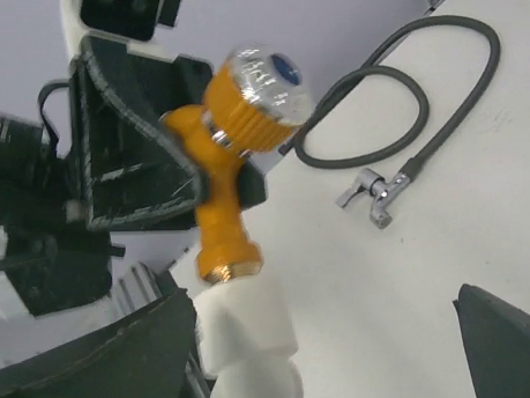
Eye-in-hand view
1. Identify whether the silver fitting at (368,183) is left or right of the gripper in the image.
right
